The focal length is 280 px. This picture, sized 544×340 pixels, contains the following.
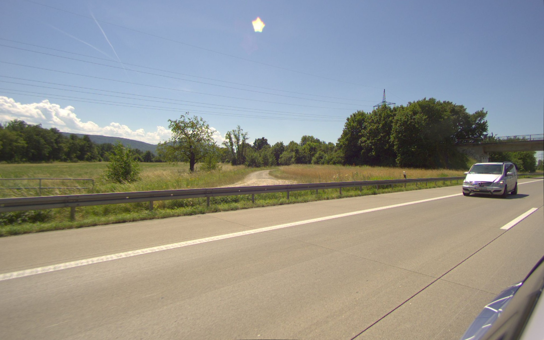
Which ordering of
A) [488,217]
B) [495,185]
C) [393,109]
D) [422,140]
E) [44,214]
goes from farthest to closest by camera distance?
[393,109] → [422,140] → [495,185] → [44,214] → [488,217]

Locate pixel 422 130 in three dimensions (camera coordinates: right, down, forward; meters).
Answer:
(32.13, -7.32, 58.51)

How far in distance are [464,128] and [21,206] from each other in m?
84.4

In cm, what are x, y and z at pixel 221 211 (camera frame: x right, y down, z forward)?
(-159, 144, 945)

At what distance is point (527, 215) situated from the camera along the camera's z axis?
8835mm

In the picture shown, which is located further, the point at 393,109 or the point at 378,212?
the point at 393,109

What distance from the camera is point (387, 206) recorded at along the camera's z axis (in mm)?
10714

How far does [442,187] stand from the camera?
2023 centimetres

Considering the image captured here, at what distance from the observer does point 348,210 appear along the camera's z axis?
953cm

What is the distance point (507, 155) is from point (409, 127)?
126ft

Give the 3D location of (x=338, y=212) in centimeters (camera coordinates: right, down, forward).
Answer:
(227, 143, 909)

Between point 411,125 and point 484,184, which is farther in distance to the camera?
point 411,125

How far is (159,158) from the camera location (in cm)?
4208

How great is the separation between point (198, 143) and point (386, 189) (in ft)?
111

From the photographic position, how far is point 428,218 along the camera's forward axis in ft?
26.8

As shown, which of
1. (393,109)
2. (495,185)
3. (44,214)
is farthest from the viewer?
(393,109)

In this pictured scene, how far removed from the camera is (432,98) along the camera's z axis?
58.8m

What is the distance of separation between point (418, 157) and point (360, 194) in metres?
50.2

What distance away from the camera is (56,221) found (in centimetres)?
678

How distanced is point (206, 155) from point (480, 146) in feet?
186

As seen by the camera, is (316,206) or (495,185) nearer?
(316,206)

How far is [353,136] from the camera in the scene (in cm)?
7971

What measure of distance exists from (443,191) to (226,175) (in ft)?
71.4
